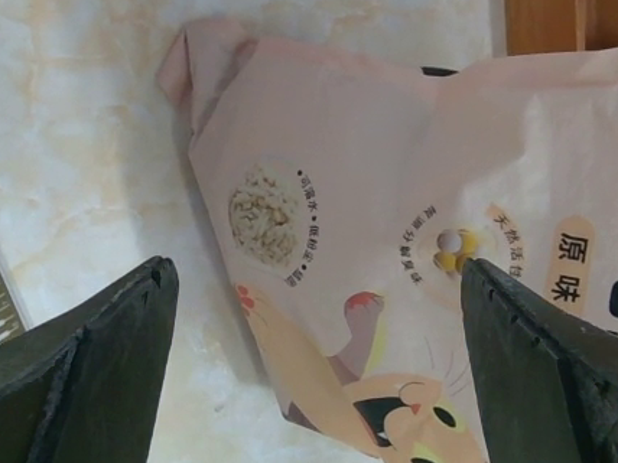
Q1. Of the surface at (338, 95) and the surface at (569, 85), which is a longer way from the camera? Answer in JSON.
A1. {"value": "surface at (338, 95)"}

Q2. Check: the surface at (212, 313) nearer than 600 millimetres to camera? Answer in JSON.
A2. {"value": true}

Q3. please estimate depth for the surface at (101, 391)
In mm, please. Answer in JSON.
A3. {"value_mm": 102}

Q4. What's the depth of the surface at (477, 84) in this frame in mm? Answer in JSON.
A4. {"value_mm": 199}

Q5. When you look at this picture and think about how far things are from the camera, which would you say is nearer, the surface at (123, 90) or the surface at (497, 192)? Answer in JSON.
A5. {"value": "surface at (497, 192)"}

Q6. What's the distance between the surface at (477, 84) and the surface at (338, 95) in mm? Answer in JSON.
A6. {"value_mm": 50}

